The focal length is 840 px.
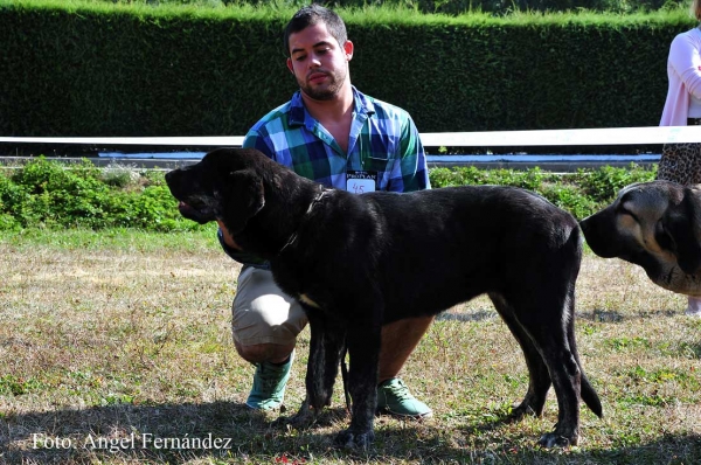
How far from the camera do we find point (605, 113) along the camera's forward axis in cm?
1714

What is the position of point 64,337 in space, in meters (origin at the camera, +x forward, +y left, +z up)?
(5.93, 2.01, -0.74)

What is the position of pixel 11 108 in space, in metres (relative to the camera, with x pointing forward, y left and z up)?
(15.88, 6.40, 2.35)

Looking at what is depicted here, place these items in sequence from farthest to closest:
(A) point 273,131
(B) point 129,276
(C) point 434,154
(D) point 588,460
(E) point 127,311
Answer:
(C) point 434,154
(B) point 129,276
(E) point 127,311
(A) point 273,131
(D) point 588,460

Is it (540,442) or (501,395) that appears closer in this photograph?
(540,442)

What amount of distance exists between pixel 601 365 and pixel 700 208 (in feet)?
5.63

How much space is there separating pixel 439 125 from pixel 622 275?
902cm

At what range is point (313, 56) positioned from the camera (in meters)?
4.75

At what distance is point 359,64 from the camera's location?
54.5 ft

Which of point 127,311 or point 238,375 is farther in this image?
point 127,311

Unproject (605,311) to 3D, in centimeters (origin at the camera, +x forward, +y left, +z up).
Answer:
(706, -214, -66)

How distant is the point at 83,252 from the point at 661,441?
693 cm

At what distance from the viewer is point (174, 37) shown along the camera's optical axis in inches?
642

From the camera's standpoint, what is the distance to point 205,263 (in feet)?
29.4

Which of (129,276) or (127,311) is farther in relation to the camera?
(129,276)

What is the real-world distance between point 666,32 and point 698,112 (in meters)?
11.5

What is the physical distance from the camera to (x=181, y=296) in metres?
7.31

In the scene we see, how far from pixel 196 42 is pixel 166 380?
40.2 feet

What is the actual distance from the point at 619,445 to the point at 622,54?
1428 cm

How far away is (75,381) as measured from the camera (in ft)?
16.8

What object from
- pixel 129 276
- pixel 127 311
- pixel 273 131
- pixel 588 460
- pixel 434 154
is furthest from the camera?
pixel 434 154

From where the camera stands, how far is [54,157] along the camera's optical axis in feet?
48.0

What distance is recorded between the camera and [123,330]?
6.14m
